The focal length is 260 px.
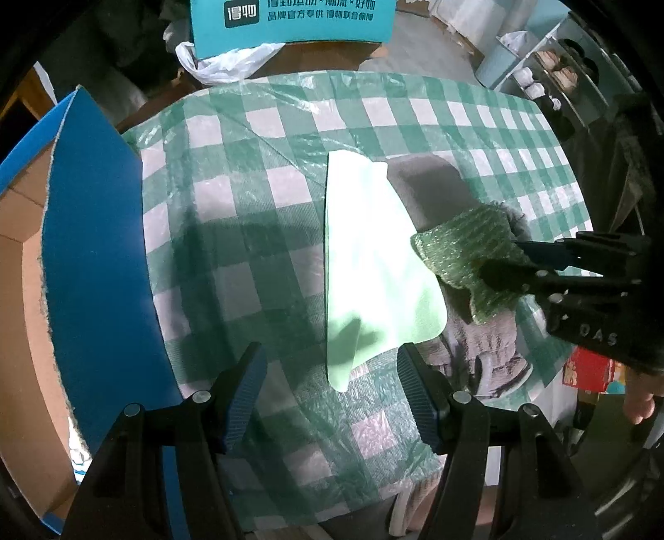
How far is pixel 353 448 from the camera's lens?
16.4 centimetres

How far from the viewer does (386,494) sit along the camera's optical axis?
0.504 feet

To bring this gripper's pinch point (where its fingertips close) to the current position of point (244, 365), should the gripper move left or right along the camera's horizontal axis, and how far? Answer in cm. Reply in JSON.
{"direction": "left", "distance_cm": 3.4}

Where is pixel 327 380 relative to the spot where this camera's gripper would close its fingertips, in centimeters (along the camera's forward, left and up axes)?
(4.1, 0.2, -3.7)

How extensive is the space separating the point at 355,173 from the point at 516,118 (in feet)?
1.082

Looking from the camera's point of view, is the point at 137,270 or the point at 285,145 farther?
the point at 285,145

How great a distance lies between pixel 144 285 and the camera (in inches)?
5.79

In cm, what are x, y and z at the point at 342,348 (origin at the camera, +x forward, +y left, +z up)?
(17.9, -0.9, -5.0)

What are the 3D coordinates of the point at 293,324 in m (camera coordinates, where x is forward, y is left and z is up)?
(0.172, 0.025, -0.031)

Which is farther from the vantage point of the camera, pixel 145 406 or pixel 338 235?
pixel 338 235

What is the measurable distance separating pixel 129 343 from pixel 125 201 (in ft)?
0.334

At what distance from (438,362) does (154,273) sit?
216 millimetres

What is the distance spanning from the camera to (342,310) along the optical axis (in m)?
0.181

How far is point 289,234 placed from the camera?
0.182 m

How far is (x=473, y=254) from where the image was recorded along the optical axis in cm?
14.5

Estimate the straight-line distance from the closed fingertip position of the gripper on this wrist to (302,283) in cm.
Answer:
6.1

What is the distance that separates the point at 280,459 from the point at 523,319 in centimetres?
27.4

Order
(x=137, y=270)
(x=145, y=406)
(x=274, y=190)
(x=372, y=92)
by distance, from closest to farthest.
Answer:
(x=145, y=406) → (x=137, y=270) → (x=274, y=190) → (x=372, y=92)

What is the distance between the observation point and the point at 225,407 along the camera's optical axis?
69 millimetres

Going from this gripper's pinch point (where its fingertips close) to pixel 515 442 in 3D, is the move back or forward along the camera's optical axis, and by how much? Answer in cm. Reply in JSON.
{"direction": "back", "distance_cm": 7.9}

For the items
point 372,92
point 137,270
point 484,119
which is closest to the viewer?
point 137,270

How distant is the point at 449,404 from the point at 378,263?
0.396ft

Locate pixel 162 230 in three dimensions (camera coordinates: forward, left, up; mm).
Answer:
(160, 127, 37)

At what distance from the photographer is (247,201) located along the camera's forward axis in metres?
0.174

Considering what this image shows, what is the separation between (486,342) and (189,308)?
20.3 centimetres

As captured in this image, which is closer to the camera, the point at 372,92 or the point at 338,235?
the point at 338,235

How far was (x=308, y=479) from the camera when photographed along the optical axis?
150mm
